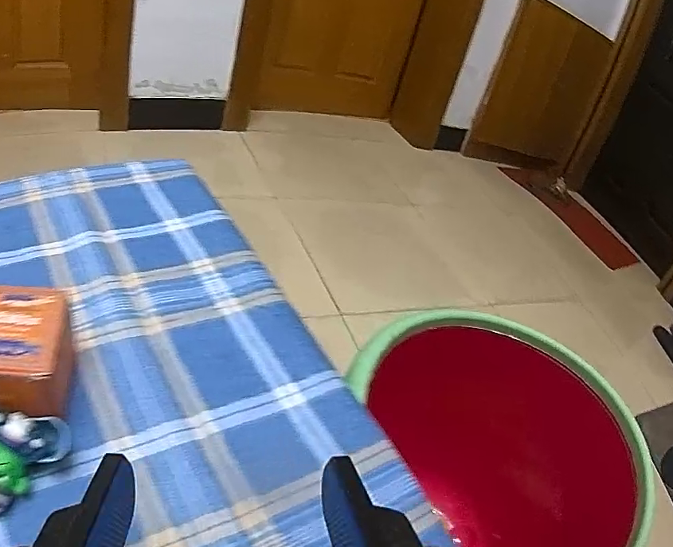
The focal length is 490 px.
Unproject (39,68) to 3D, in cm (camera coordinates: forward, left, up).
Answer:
(149.5, 106.2, 83.1)

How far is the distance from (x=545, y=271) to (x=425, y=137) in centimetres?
85.5

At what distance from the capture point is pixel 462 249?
1604mm

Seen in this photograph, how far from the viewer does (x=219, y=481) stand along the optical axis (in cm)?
19.1

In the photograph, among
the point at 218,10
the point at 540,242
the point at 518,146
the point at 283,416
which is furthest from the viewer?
the point at 518,146

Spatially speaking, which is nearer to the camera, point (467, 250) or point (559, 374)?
point (559, 374)

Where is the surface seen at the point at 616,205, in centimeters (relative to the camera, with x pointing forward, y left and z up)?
(241.3, -158.2, 42.0)

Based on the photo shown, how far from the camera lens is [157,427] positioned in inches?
7.91

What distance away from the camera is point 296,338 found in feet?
0.89

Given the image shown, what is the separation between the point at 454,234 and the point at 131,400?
61.27 inches

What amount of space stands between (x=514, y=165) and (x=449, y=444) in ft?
7.66

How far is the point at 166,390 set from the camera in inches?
8.57

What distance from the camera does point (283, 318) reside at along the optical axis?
0.28m

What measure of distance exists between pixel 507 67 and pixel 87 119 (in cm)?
181.8

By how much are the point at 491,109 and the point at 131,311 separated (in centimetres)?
229.5

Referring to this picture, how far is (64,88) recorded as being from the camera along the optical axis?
158.1 centimetres

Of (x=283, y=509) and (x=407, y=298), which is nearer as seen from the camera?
(x=283, y=509)

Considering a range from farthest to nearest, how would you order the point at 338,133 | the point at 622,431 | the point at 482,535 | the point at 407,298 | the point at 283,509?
the point at 338,133 > the point at 407,298 > the point at 482,535 > the point at 622,431 > the point at 283,509

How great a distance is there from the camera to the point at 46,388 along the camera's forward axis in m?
0.16

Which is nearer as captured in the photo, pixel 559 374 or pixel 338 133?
pixel 559 374

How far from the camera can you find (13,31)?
4.519 feet

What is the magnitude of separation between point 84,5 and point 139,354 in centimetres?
173.7

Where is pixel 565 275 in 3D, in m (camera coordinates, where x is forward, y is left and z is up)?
(1.742, -0.888, 0.020)
